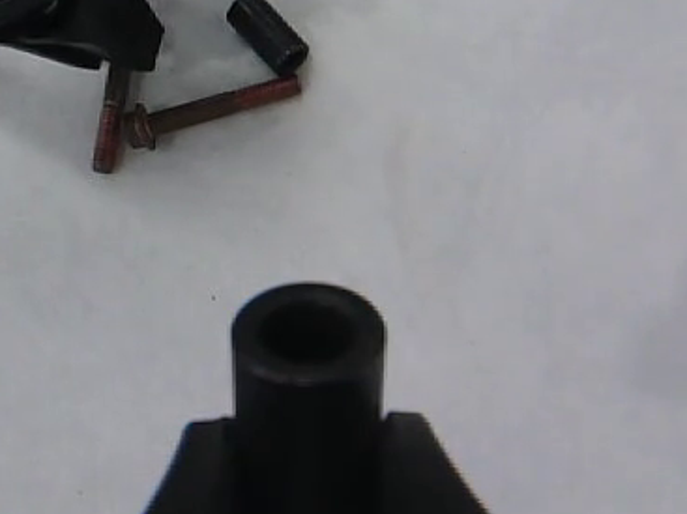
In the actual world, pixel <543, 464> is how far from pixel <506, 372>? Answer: 3.4 centimetres
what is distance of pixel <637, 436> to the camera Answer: 33.9 centimetres
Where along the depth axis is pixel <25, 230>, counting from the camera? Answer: 38.6 centimetres
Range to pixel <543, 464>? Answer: 34.2 centimetres
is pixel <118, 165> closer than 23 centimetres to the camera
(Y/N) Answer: N
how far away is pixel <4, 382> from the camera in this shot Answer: 37.6 centimetres
